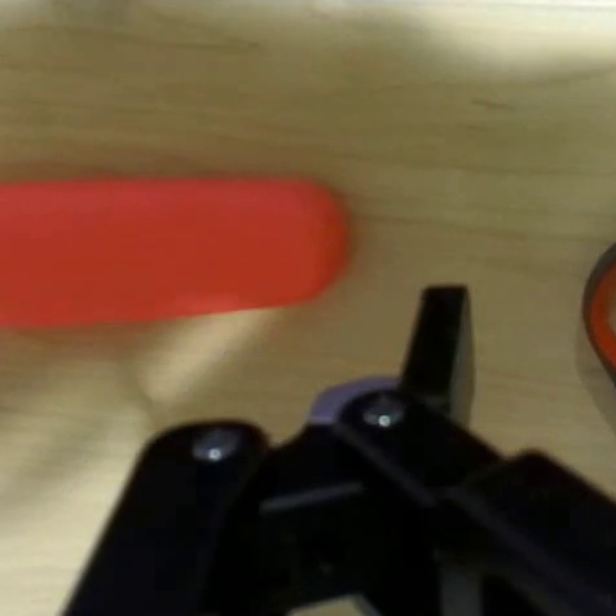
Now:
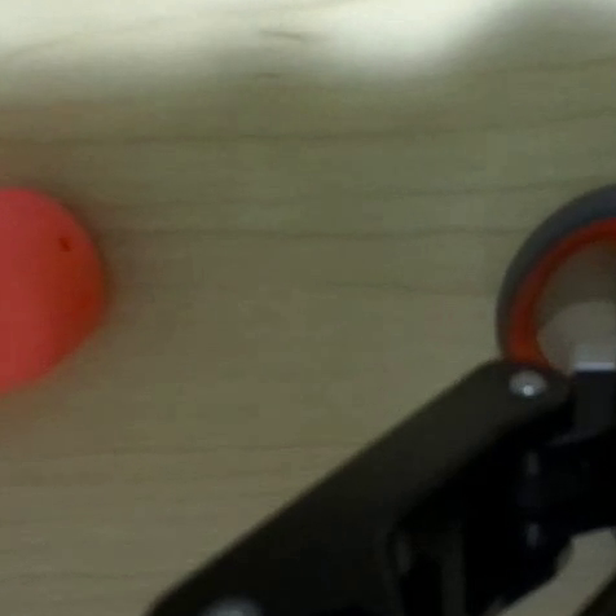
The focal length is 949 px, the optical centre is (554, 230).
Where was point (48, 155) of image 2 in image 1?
[324, 161]
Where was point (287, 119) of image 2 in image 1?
[478, 155]
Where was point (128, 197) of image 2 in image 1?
[370, 193]
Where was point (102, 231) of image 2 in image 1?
[351, 212]
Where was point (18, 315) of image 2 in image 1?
[303, 261]
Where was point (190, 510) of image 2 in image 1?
hidden
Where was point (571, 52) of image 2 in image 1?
out of view
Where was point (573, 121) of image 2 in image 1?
out of view
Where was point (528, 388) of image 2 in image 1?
on the gripper
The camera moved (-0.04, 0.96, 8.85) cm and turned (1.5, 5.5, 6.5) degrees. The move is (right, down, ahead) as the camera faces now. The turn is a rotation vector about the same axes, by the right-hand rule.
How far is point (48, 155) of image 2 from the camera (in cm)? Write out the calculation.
Match in image 1: (324, 161)
Lens distortion: small
Without the rotation = (324, 161) rotated by (-1.5, -5.5, -6.5) degrees = (220, 217)
Shift in x = 220 - 48 = 172 px
Pixels from centre = 220 - 554 = -334 px
Depth = (focal length * move right - pixels from centre * move ahead) / shift = (949 * (-0.04) - (-334) * 8.85) / 172 = (-37.96 - (-2955.9)) / 172 = 2917.94 / 172 = 17.0 cm
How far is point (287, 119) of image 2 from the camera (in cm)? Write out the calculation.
Match in image 1: (478, 155)
Lens distortion: small
Without the rotation = (478, 155) rotated by (-1.5, -5.5, -6.5) degrees = (379, 194)
Shift in x = 379 - 287 = 92 px
Pixels from centre = 379 - 554 = -175 px
Depth = (focal length * move right - pixels from centre * move ahead) / shift = (949 * (-0.04) - (-175) * 8.85) / 92 = (-37.96 - (-1548.75)) / 92 = 1510.79 / 92 = 16.4 cm
